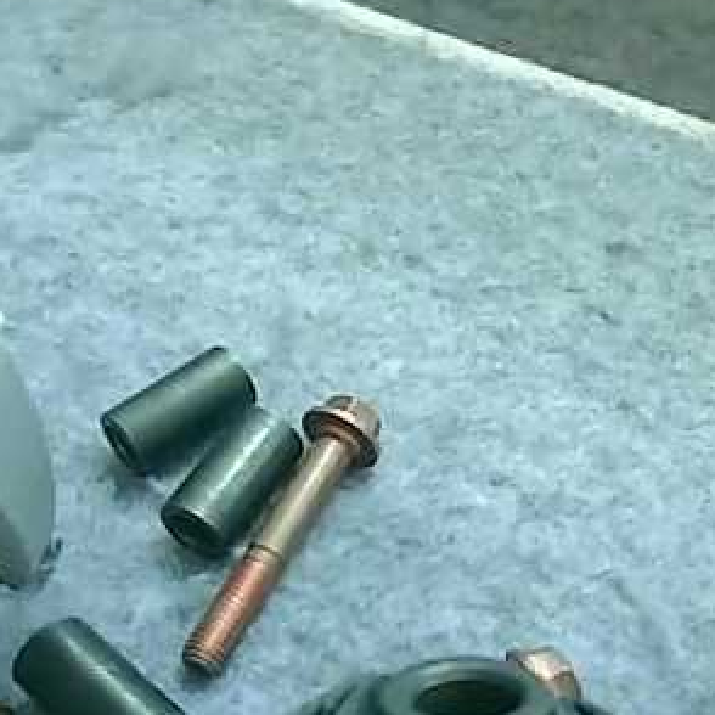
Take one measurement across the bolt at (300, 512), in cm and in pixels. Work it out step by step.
Real span ~ 7.3 cm
Edge pixels: (217, 671), (360, 400)
Apparent span = sqrt((360 - 217)**2 + (671 - 400)**2) = 306 px
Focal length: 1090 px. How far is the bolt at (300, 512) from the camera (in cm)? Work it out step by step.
Distance from the camera = focal length * real span / apparent span = 1090 * 7.3 / 306 = 26.0 cm
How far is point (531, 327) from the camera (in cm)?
30.9
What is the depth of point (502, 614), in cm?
25.0
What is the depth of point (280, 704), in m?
0.233
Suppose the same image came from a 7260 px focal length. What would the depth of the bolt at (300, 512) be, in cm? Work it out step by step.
Distance from the camera = focal length * real span / apparent span = 7260 * 7.3 / 306 = 173.2 cm
